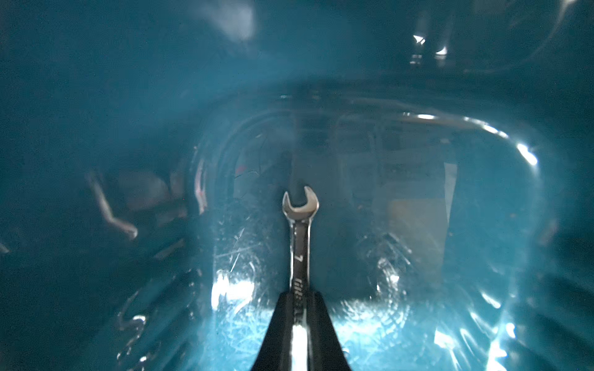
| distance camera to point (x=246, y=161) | 81 millimetres |
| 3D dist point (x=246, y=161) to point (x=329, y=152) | 33 millimetres |
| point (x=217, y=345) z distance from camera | 101 millimetres |
